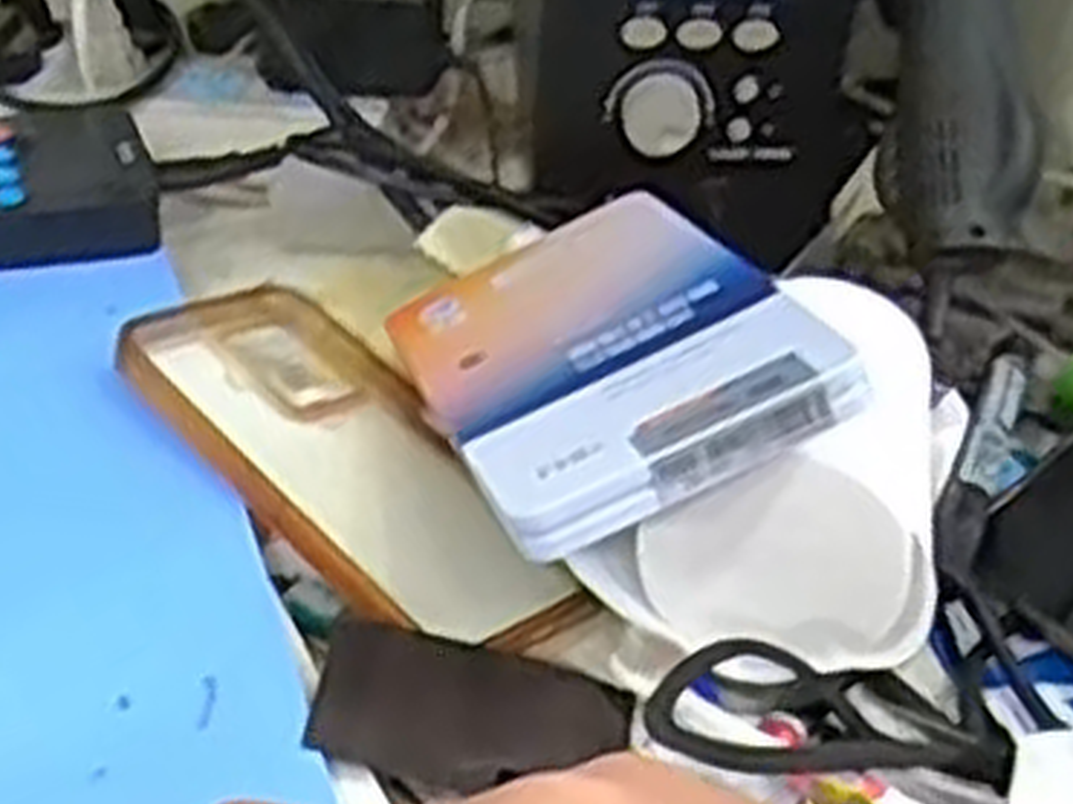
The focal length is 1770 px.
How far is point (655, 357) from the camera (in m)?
0.528
